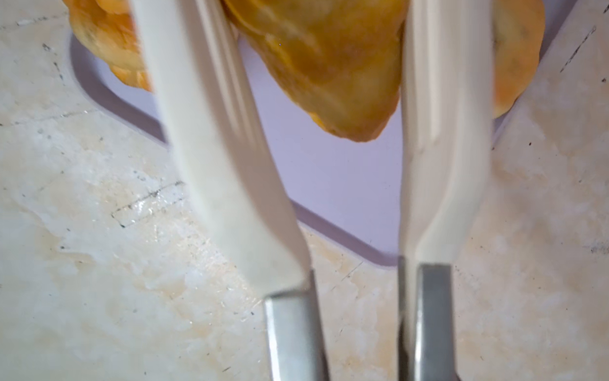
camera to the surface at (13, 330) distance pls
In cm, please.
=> 28.4
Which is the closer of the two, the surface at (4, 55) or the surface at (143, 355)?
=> surface at (4, 55)
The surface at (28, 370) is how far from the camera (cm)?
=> 29.0
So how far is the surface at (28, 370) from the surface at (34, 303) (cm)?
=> 5.1
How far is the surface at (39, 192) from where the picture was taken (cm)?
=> 26.2
